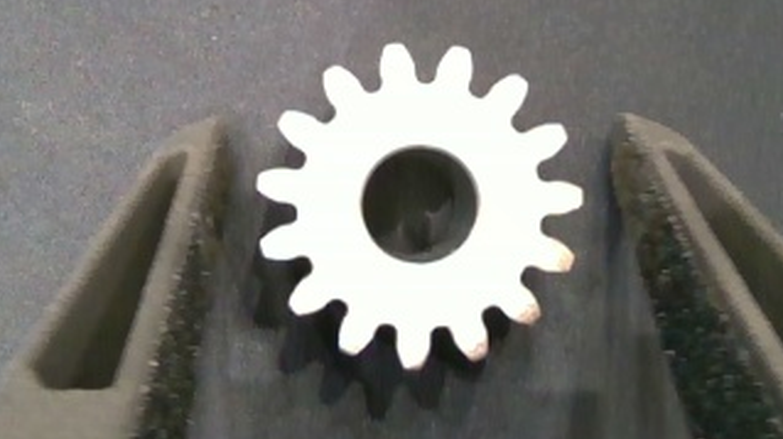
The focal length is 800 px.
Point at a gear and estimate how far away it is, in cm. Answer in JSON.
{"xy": [418, 194], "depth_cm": 12.7}
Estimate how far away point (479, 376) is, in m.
0.128
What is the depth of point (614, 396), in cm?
12.8
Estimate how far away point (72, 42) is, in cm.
13.0
